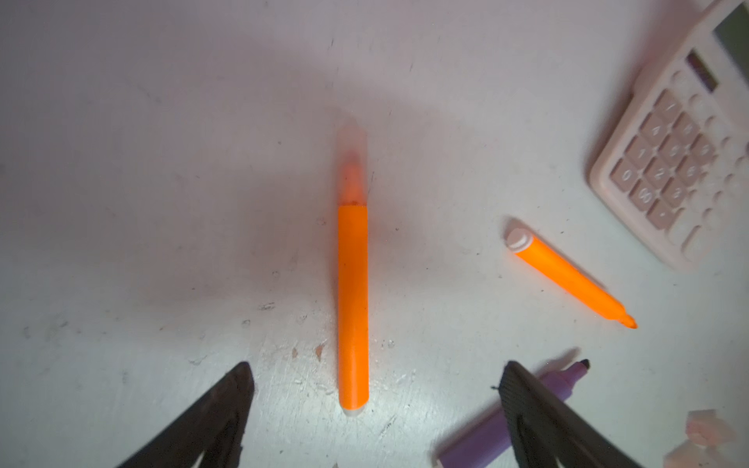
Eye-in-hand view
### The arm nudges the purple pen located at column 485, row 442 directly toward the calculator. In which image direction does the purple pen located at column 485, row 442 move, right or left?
right

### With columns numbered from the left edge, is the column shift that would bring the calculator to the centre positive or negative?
negative

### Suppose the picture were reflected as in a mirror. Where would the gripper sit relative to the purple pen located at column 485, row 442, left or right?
right

